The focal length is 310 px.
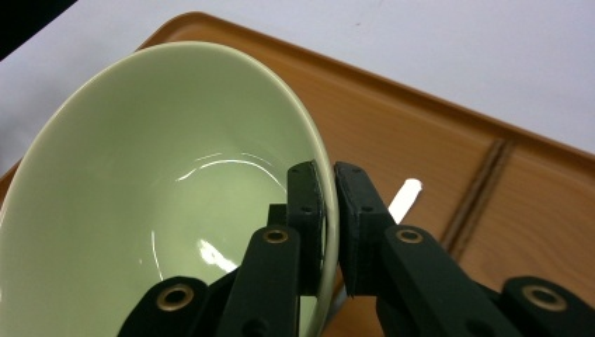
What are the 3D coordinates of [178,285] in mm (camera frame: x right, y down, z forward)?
(-23, 23, 60)

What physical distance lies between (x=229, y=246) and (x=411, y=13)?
227mm

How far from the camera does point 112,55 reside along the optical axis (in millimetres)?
318

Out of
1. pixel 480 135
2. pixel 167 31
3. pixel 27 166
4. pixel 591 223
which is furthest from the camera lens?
pixel 167 31

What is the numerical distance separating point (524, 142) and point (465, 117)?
34 millimetres

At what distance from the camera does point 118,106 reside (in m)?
0.143

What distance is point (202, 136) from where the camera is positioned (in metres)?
0.170

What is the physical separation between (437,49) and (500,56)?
0.041m

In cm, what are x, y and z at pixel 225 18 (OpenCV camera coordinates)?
(-7.0, -14.9, 30.0)

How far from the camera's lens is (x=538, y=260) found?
0.487ft

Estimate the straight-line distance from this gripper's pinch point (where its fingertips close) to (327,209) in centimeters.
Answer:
2.8

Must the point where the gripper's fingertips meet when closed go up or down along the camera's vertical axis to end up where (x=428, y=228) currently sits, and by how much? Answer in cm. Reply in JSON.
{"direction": "down", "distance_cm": 2.4}

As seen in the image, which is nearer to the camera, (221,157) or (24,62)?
(221,157)

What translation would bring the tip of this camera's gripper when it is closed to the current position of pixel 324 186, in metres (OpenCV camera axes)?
(-0.001, -0.003, -0.025)

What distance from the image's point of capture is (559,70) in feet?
0.635

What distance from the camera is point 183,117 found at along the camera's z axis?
162 mm

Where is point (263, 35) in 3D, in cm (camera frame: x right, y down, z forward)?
(-2.8, -11.3, 25.6)

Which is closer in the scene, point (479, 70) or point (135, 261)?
point (135, 261)

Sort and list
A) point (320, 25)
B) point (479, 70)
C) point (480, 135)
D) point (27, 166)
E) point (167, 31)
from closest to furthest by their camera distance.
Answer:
point (27, 166) < point (480, 135) < point (479, 70) < point (320, 25) < point (167, 31)

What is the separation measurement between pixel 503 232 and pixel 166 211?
0.185m

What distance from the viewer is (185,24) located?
298 millimetres

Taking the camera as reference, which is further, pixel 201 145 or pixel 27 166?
pixel 201 145

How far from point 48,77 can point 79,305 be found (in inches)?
12.15

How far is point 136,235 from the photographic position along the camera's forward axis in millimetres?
170

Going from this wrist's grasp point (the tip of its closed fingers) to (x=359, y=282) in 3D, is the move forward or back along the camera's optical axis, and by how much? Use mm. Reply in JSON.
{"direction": "back", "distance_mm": 35}

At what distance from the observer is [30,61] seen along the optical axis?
0.349 meters

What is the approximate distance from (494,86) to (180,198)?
0.213 meters
